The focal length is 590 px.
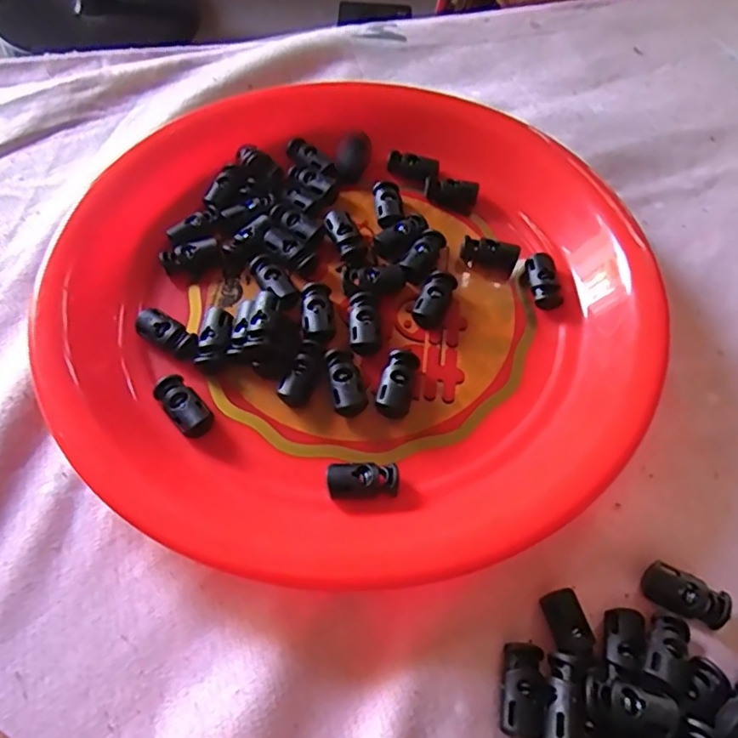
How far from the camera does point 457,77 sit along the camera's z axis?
0.371 meters

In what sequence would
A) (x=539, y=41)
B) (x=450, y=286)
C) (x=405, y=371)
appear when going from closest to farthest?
(x=405, y=371), (x=450, y=286), (x=539, y=41)

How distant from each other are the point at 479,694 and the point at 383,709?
32 millimetres

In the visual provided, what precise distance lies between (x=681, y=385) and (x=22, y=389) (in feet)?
0.922

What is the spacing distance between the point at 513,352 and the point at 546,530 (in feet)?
0.295

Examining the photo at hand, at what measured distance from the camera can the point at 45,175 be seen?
31.3 cm

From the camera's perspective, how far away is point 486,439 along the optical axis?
0.243 metres

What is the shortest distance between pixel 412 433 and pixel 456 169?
0.153 m

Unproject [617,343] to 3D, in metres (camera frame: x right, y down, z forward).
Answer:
(0.103, -0.011, 0.247)

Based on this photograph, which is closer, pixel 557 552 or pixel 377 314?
pixel 557 552

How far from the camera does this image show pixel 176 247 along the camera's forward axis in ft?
0.918

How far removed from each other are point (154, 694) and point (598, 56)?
0.430 meters

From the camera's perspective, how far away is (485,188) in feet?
1.007

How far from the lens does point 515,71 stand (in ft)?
1.230

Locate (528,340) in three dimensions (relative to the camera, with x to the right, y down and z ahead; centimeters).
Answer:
(7.2, -1.3, 26.9)

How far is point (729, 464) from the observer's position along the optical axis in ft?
0.808

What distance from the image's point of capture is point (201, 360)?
0.819ft

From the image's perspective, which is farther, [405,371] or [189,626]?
[405,371]

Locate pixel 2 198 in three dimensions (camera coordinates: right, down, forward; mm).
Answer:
(-188, -87, 304)

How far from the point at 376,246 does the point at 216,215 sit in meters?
0.081

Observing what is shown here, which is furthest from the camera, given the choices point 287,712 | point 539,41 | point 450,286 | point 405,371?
point 539,41

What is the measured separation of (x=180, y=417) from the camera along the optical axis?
23.5 cm
